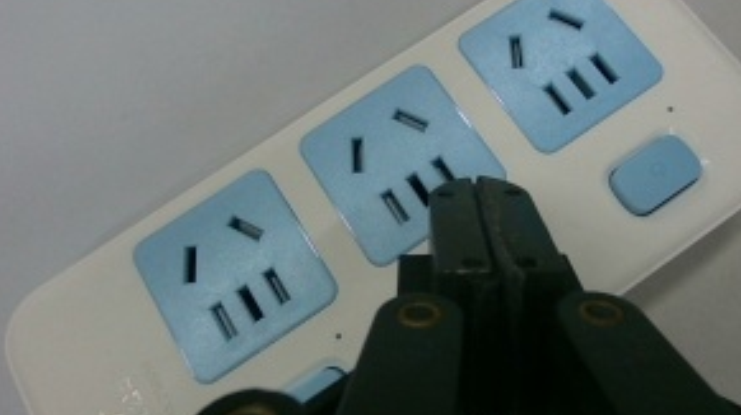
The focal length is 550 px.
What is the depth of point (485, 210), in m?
0.089
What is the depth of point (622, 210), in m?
0.114
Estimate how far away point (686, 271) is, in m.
0.140
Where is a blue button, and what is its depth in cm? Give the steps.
Location: (658, 171)
Edges: (620, 198), (689, 150)
Apparent span = √((689 − 620)² + (198 − 150)²) = 84 px
Actual span ≈ 1.8 cm
Depth = focal length × actual span / apparent span = 550 × 1.8 / 84 = 11.8 cm
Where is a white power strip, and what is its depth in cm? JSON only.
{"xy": [709, 87], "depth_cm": 12.0}
